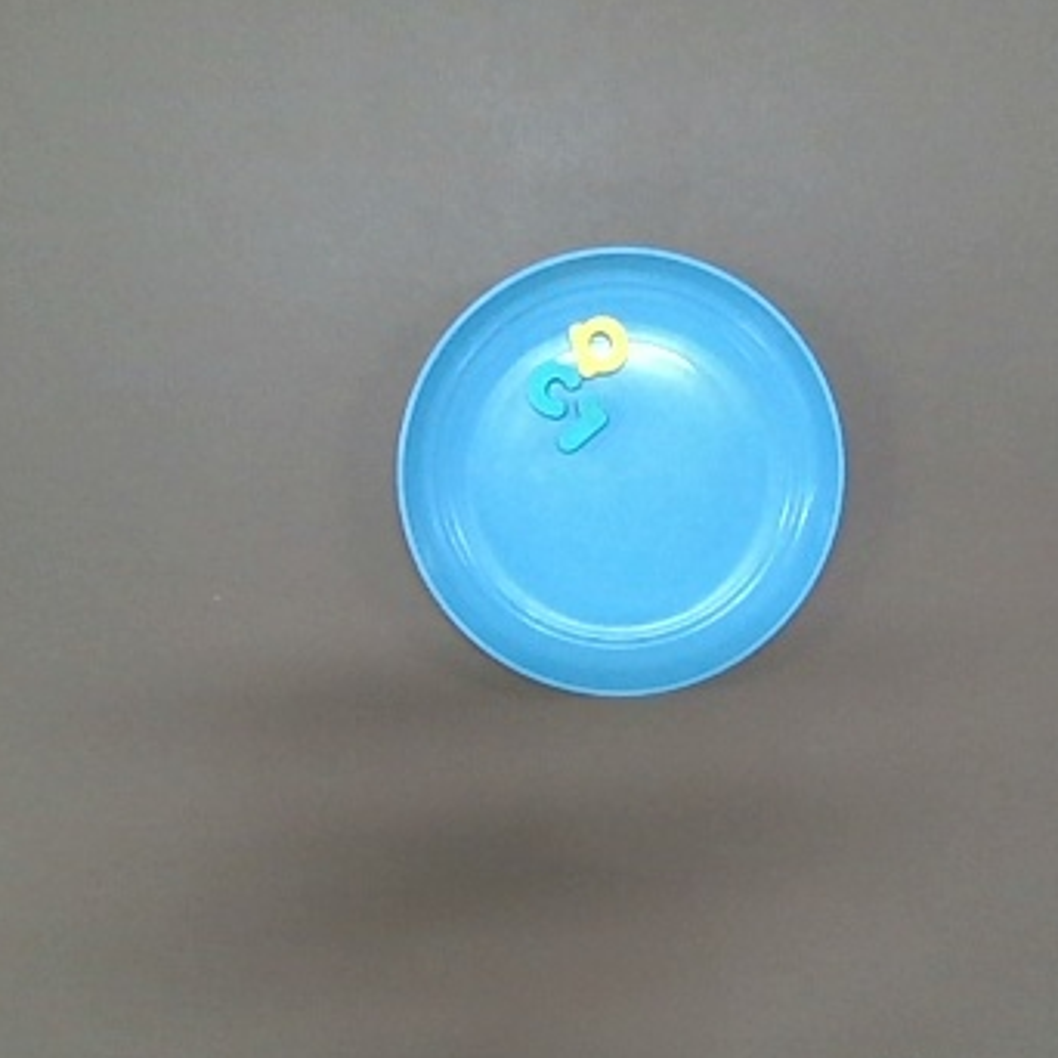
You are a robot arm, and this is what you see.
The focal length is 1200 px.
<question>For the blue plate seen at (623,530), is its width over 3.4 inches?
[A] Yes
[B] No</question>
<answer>A</answer>
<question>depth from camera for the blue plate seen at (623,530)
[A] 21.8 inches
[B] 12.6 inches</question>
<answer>A</answer>
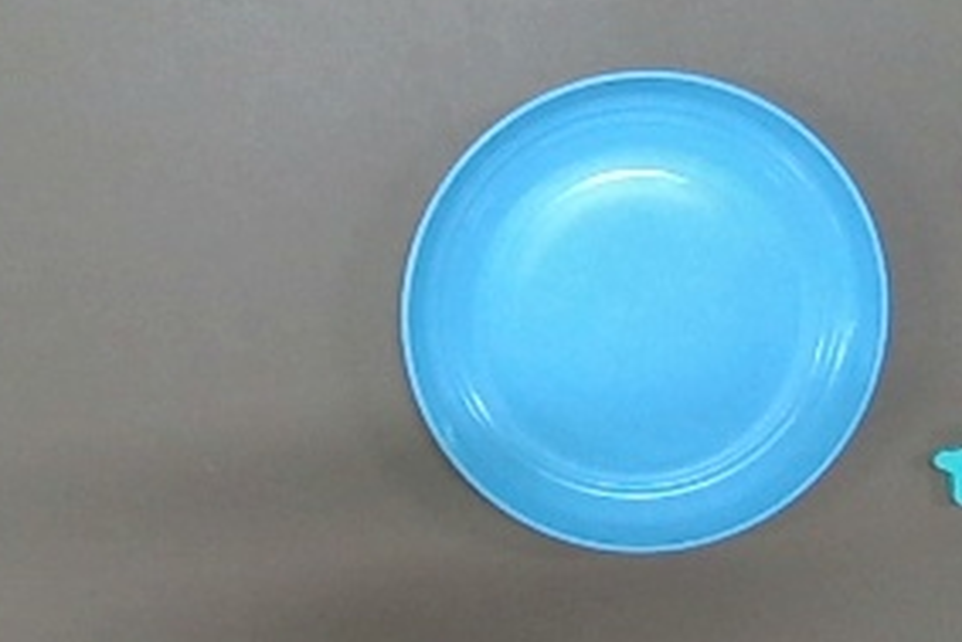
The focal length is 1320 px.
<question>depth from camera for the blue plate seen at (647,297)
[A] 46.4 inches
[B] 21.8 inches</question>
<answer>B</answer>
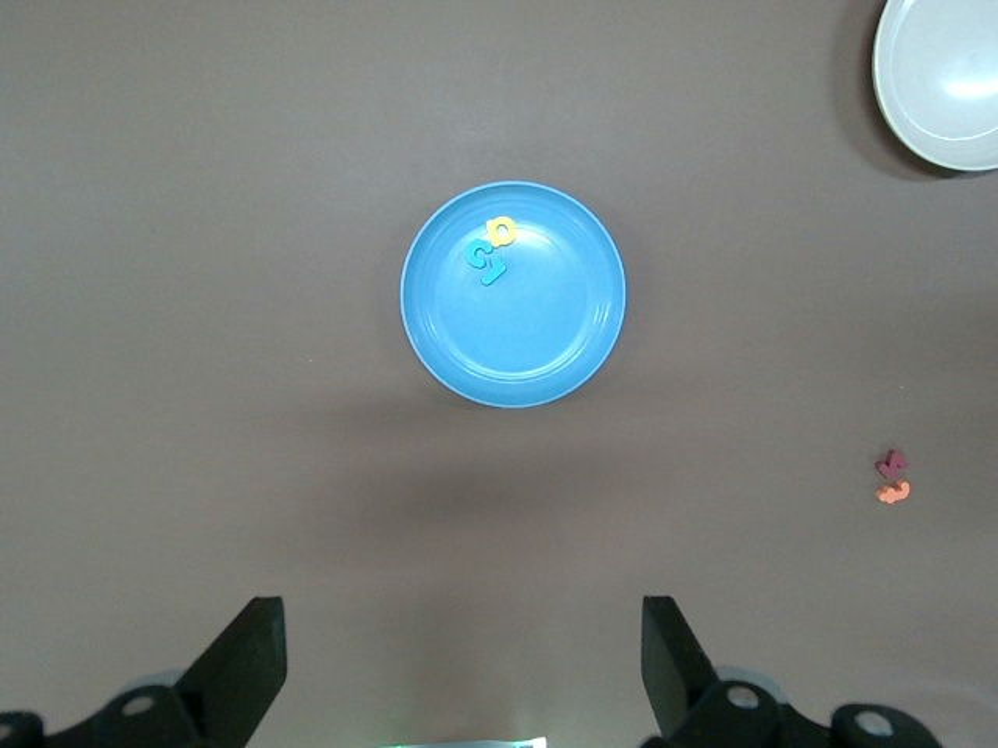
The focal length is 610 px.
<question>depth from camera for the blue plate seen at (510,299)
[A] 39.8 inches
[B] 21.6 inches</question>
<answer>B</answer>
